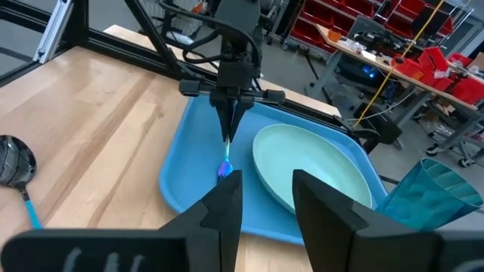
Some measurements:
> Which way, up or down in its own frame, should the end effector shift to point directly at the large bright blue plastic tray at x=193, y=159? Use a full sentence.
In the end effector's frame, the vertical direction toward the large bright blue plastic tray at x=193, y=159 is down.
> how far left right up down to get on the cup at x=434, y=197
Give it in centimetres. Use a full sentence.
You point straight at the cup at x=434, y=197 after moving 25.1 cm right and 13.9 cm down.
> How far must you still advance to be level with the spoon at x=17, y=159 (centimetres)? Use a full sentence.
Only counting the approach direction, the spoon at x=17, y=159 is forward of the fingertip plane by 14.8 cm.
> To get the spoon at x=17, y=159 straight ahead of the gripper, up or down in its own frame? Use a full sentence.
In gripper coordinates, the vertical direction toward the spoon at x=17, y=159 is down.
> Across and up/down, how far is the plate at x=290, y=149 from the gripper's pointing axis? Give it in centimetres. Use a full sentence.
The sideways and vertical offset from the gripper's axis to the plate at x=290, y=149 is 8.7 cm right and 15.1 cm down.
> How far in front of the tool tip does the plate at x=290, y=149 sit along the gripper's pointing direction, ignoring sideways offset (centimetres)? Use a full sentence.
Along the tool axis, the plate sits beyond the tool tip by 37.7 cm.
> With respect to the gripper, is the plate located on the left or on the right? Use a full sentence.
The side of the gripper that the plate is on is the right.
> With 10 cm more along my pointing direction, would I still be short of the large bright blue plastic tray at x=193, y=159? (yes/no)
Yes.
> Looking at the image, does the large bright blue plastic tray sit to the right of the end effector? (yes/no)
No.
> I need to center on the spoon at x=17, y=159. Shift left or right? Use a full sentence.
The lateral correction needed for the spoon at x=17, y=159 is to the left.
